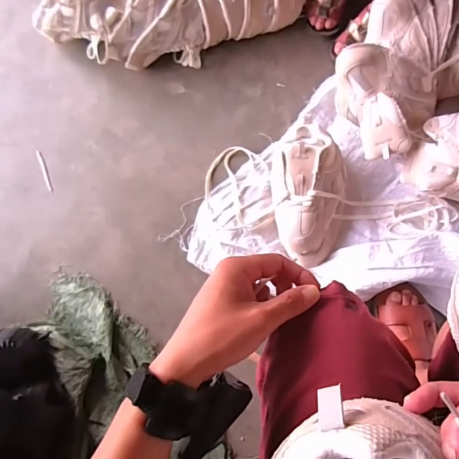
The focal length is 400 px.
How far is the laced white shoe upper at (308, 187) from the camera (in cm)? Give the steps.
Endpoints: (308, 124), (308, 268)
Real size ≈ 28.3 cm
Apparent size = 268 − 124 = 144 px
Distance from the camera = focal length × real size / apparent size = 400 × 28.3 / 144 = 78.6 cm
